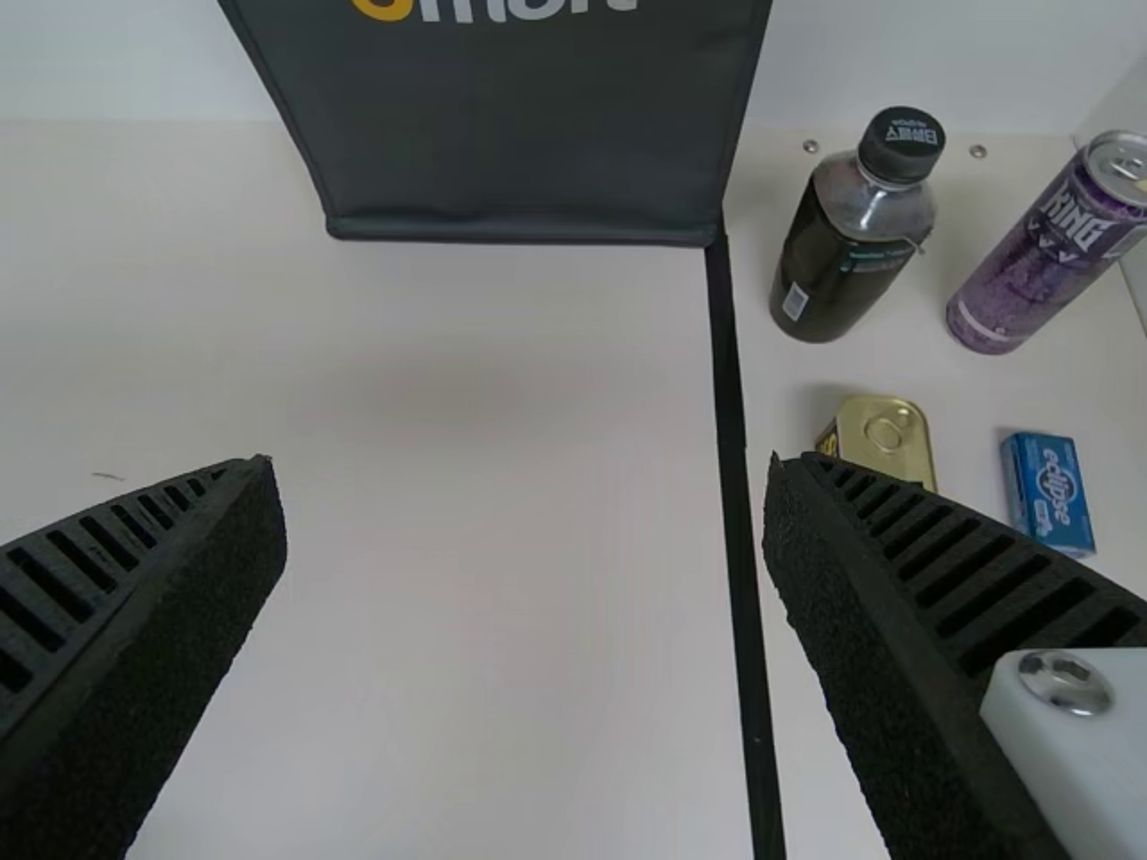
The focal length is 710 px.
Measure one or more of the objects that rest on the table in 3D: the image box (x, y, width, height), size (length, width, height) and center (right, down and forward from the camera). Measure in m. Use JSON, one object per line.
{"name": "dark plastic bottle", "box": [771, 108, 173, 234], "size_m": [0.061, 0.059, 0.165], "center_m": [0.169, -0.110, 0.438]}

